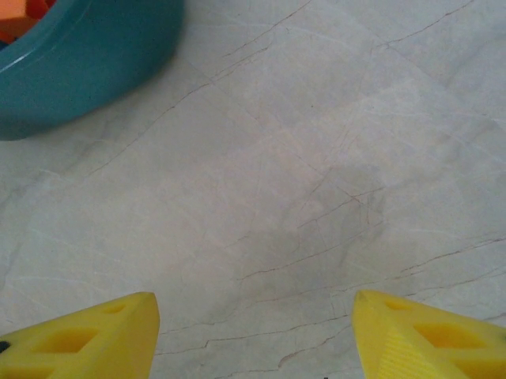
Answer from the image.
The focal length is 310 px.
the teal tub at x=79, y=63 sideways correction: left by 6.2 centimetres
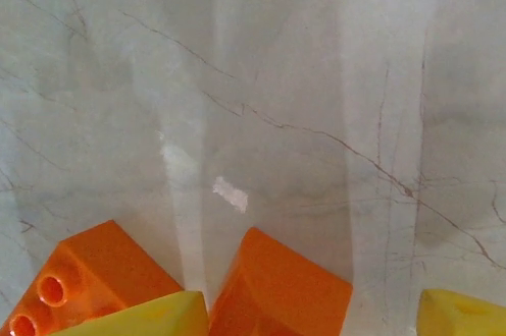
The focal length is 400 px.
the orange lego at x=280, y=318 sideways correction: left by 0.7 centimetres
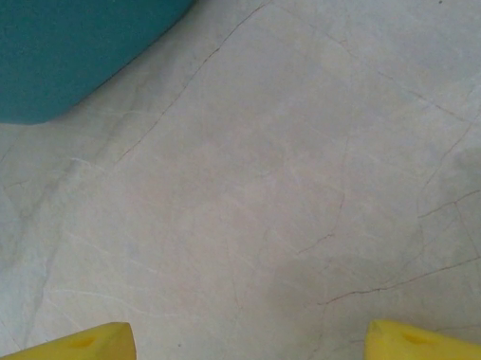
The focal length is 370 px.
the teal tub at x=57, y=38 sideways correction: left by 5.6 centimetres
